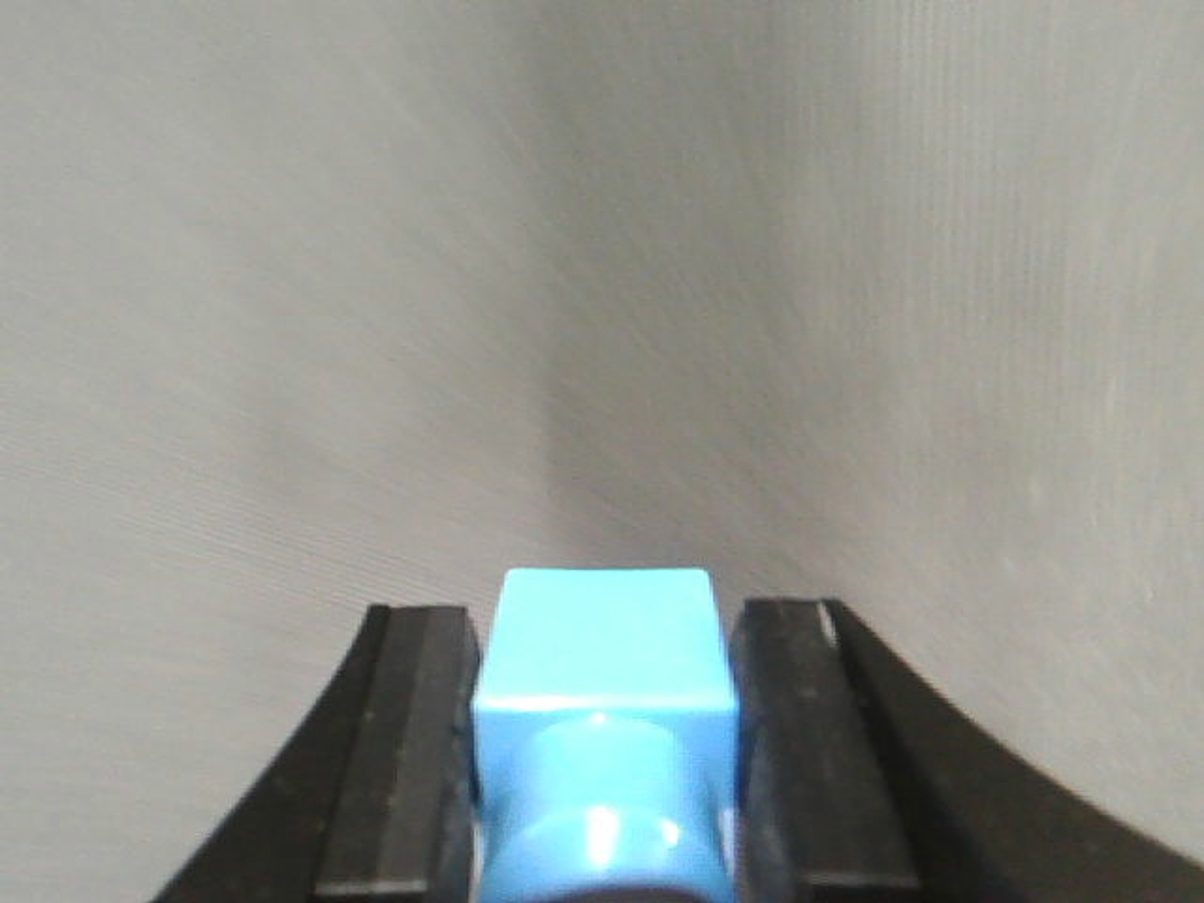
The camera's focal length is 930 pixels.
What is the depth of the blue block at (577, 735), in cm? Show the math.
Physical size ≈ 2.6 cm
Edges: (475, 735), (736, 735)
Apparent size = 736 - 475 = 261 px
Distance = focal length * physical size / apparent size = 930 * 2.6 / 261 = 9.3 cm
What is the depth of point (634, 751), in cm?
8.9
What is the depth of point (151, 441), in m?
0.214
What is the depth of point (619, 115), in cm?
20.3
